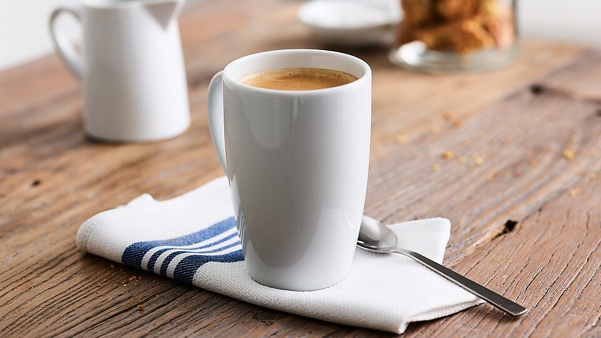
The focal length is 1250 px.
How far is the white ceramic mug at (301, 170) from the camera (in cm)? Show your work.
Edge pixels: (290, 49), (290, 290)
Real size ~ 12.7 cm
Apparent size = 290 - 49 = 241 px
Distance = focal length * real size / apparent size = 1250 * 12.7 / 241 = 65.9 cm
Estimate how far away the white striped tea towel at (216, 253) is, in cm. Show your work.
Edge pixels: (78, 228), (483, 302)
Real size ~ 22.9 cm
Apparent size = sqrt((483 - 78)**2 + (302 - 228)**2) = 412 px
Distance = focal length * real size / apparent size = 1250 * 22.9 / 412 = 69.5 cm
